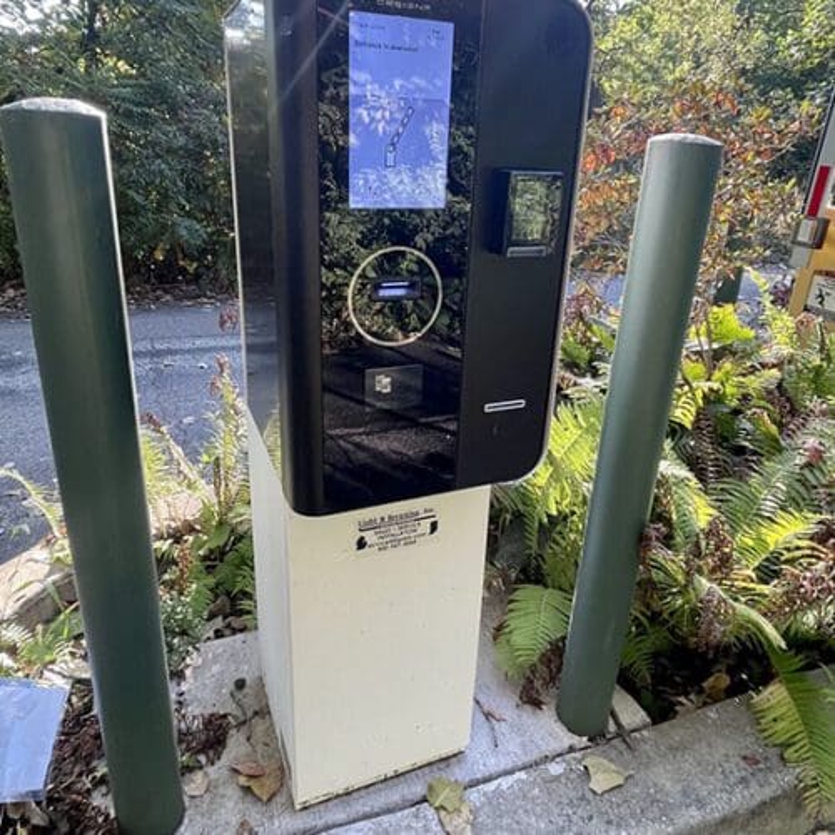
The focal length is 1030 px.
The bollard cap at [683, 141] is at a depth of 1.57 m.
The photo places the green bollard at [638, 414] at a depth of 1.71 m.
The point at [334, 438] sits 1.46 m from the camera.
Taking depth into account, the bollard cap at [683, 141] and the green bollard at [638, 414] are 0.44 m apart.
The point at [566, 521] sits 2.27 m from the camera.
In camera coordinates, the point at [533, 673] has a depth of 2.03 m.
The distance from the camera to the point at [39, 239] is 1.31 m.
